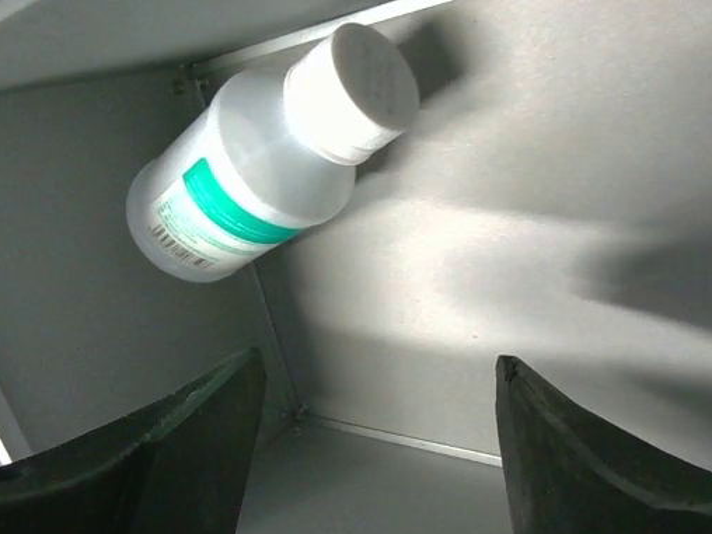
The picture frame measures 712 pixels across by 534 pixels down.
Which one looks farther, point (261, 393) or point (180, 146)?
point (180, 146)

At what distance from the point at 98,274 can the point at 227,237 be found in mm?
47

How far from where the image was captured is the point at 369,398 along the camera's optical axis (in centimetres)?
23.6

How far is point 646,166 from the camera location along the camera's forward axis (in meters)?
0.14

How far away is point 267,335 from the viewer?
0.828 feet

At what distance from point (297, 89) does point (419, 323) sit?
0.09 metres

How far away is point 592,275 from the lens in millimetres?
160

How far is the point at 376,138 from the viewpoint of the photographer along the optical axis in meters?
0.15

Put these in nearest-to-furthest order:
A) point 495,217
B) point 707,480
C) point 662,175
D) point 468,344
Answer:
point 707,480
point 662,175
point 495,217
point 468,344

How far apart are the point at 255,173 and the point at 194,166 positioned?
0.02m

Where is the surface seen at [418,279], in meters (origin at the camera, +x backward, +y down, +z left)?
(-0.199, 0.004, -0.021)

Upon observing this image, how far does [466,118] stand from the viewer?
0.17 m

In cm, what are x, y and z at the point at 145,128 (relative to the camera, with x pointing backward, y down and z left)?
(-20.9, -4.6, 7.0)

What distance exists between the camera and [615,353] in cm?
16.4

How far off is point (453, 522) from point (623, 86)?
0.13 metres

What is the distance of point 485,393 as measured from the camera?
199 millimetres

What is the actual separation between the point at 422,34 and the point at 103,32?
84mm

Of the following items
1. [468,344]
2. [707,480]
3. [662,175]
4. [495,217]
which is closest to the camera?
[707,480]

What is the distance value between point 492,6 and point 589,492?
4.74 inches

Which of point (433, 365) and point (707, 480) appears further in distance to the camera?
point (433, 365)

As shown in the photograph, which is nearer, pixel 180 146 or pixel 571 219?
pixel 571 219

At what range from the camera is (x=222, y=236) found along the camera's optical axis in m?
0.18

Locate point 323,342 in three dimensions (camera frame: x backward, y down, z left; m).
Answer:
(-0.240, 0.030, 0.013)
